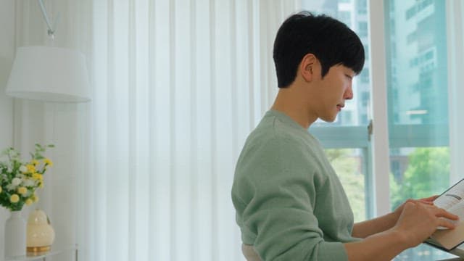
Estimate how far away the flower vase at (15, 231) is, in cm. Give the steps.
Edge pixels: (15, 211), (15, 258)
Actual span ≈ 19.9 cm
Apparent span = 258 − 211 = 47 px
Focal length ≈ 540 px
Depth = focal length × actual span / apparent span = 540 × 19.9 / 47 = 228.6 cm
